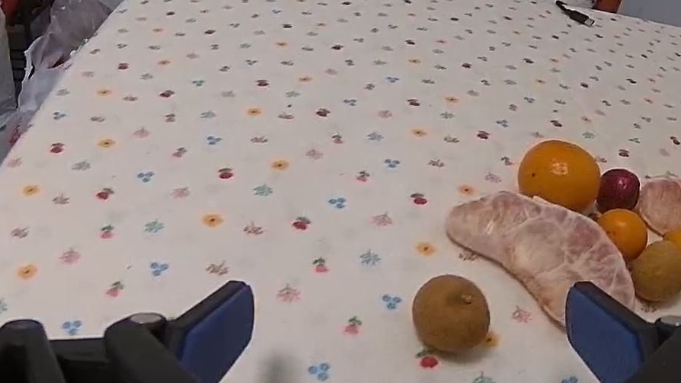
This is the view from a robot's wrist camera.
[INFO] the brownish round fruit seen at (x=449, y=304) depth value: 0.183 m
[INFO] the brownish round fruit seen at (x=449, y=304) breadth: 0.025 m
